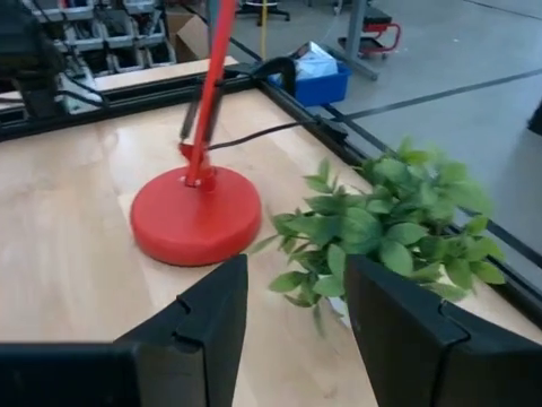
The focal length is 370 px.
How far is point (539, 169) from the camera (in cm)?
190.0
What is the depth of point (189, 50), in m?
2.539
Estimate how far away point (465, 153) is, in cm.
201.1
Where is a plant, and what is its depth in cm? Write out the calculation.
Location: (386, 222)
Endpoints: (289, 254), (489, 206)
Apparent span = sqrt((489 - 289)^2 + (254 - 206)^2) = 206 px
Real span: about 14.0 cm
Distance from the camera = focal length * real span / apparent span = 370 * 14.0 / 206 = 25.1 cm
